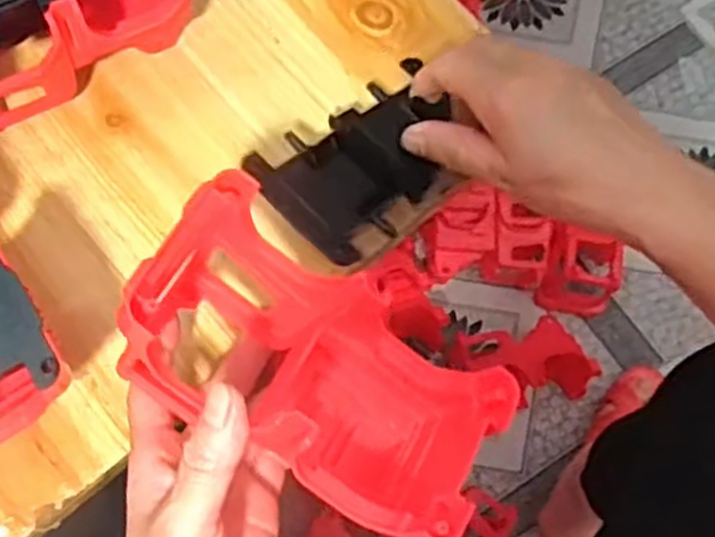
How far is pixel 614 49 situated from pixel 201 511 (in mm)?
1048

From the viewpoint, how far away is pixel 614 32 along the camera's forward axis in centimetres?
120.4

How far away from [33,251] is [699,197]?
0.318 metres

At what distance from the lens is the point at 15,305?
32.4 cm

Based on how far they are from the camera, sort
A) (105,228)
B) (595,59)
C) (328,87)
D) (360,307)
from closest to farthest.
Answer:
1. (360,307)
2. (105,228)
3. (328,87)
4. (595,59)

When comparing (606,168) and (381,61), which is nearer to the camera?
(606,168)

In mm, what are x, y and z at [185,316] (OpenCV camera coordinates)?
(-90, 25, 420)

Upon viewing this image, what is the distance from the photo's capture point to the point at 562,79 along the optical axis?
0.391 m

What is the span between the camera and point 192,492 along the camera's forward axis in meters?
0.298

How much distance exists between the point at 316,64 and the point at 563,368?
57.0cm

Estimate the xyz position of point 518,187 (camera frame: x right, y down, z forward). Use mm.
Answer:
(71, -36, 394)

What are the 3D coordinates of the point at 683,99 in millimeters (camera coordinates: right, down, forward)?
(423, -220, 1186)

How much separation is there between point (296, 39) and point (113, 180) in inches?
5.35

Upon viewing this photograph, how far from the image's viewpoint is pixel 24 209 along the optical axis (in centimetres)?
42.9

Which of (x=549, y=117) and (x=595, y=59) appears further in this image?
(x=595, y=59)

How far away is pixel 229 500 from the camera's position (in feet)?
1.164

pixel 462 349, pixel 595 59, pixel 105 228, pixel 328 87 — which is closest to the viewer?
pixel 105 228

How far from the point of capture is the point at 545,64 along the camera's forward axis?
0.397 metres

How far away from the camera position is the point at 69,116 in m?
0.454

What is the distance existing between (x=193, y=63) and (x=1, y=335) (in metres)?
0.218

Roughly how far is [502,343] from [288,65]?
21.70 inches

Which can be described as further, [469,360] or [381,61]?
[469,360]

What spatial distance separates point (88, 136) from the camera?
0.450 m
